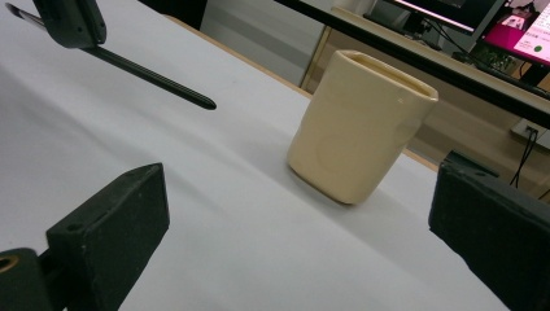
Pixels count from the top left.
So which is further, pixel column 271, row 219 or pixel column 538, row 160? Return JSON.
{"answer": "pixel column 538, row 160"}
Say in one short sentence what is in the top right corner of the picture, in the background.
It is a computer monitor with a bright pink display.
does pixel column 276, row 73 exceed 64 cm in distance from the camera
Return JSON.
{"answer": true}
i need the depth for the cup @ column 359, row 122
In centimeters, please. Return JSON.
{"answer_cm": 20.5}
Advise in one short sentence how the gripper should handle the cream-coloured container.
Grip it gently around its sides and keep it upright, as it may be breakable.
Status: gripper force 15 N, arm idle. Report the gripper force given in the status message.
15 N
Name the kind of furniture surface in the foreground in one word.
Table
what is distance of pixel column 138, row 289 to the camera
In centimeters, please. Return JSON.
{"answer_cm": 13.0}
